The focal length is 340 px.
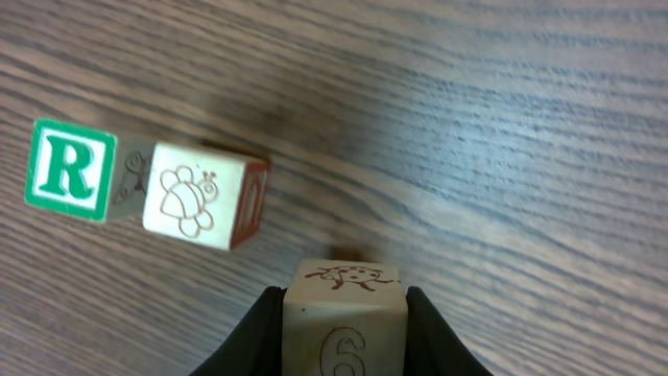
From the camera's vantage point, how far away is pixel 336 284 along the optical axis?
91 millimetres

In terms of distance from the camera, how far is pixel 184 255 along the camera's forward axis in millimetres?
142

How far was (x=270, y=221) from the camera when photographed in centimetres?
13.7

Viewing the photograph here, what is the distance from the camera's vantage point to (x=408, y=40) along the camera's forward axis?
0.127m

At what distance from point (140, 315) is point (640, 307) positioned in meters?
0.201

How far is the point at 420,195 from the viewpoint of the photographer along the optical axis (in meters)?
0.131

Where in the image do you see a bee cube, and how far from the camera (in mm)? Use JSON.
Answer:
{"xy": [193, 196], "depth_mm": 107}

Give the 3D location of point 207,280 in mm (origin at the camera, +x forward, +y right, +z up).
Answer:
(142, -54, -38)

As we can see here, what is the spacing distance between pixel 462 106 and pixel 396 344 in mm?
89

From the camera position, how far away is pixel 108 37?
137mm

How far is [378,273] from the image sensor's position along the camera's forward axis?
102 millimetres

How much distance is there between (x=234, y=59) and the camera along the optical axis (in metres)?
0.133

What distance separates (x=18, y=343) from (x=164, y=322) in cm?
7.1

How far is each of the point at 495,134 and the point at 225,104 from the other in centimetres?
10.5

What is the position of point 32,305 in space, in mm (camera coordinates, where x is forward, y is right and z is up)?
(150, -135, -52)

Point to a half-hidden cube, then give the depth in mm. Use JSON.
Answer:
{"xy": [132, 171], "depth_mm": 119}
